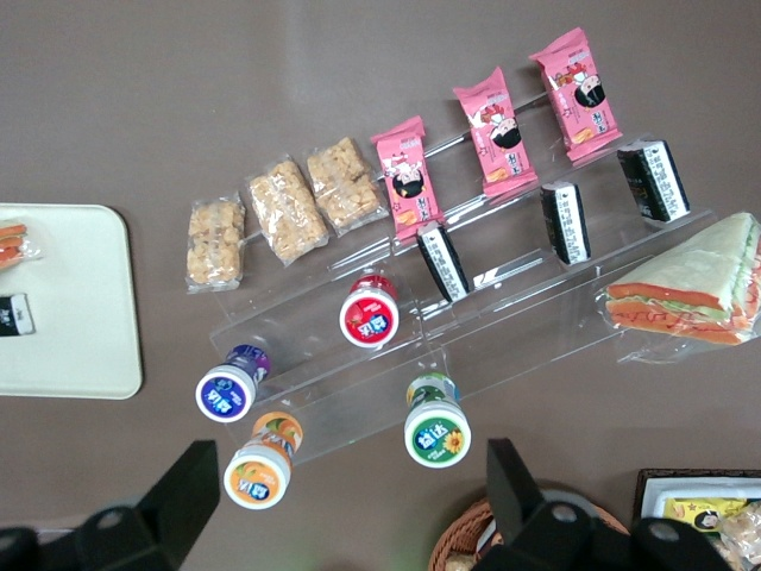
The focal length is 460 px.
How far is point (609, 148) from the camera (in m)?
0.49
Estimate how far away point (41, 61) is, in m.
0.54
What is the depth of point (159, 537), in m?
0.10
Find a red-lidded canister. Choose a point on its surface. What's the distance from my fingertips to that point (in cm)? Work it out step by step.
Where the fingertips would meet: at (357, 443), depth ≈ 15.5 cm
Red-lidded canister: at (369, 320), depth ≈ 42.5 cm
Ahead = object depth − fingertip depth = 42.5 − 15.5 = 27.0 cm
Right of the fingertips ≈ -0.6 cm
Down from the fingertips ≈ -2.2 cm
Distance = √(ahead² + right² + down²) = √(27.0² + (-0.6)² + (-2.2)²) = 27.1 cm
